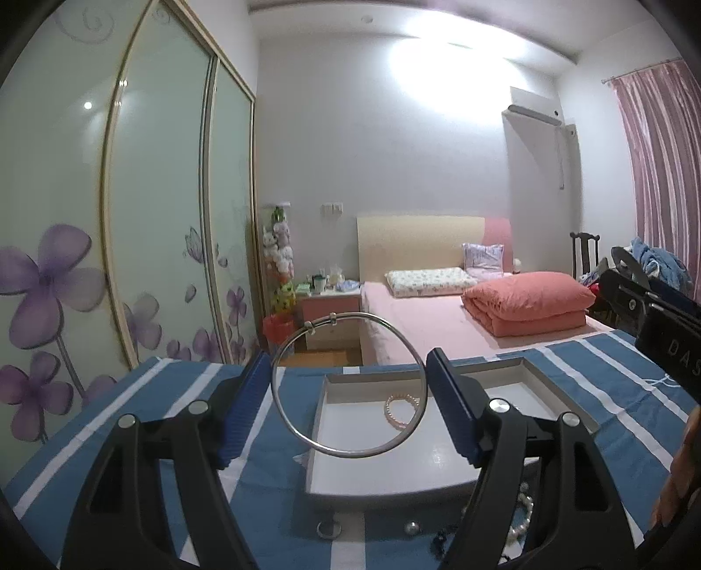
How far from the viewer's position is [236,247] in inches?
70.91

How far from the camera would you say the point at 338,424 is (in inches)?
12.04

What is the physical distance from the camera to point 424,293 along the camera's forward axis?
1.843m

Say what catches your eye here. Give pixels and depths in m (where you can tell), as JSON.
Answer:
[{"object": "thin silver ring bangle", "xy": [280, 410]}, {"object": "white tray", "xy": [532, 371], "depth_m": 0.333}]

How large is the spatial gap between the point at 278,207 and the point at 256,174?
17.18 inches

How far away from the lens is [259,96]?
1954 mm

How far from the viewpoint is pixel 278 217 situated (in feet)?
6.687

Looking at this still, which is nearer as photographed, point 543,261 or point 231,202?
point 231,202

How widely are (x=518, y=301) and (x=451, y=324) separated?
15.50 inches

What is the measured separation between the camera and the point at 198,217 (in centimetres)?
129.9

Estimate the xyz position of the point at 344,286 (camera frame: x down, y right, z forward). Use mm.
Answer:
(2, -45, 2089)

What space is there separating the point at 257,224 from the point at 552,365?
2218 millimetres

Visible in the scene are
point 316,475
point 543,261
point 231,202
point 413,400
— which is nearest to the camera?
point 316,475

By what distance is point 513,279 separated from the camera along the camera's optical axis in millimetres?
1300

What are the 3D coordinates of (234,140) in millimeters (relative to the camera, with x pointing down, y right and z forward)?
(-1082, -859, 1665)

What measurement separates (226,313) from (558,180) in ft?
11.235

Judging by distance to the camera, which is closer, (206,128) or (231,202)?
(206,128)

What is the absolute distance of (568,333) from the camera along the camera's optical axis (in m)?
1.077
